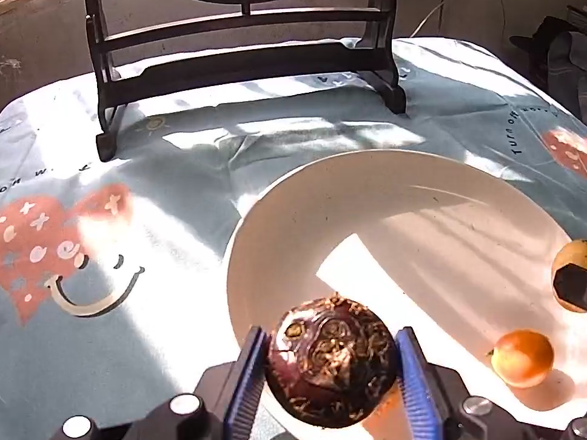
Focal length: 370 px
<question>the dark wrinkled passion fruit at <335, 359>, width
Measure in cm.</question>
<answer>~3.9 centimeters.</answer>
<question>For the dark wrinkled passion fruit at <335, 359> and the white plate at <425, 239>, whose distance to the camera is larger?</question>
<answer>The white plate.</answer>
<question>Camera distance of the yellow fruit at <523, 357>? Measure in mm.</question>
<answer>~177 millimeters.</answer>
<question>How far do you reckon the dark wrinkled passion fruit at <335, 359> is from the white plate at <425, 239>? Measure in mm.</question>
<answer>~193 millimeters.</answer>
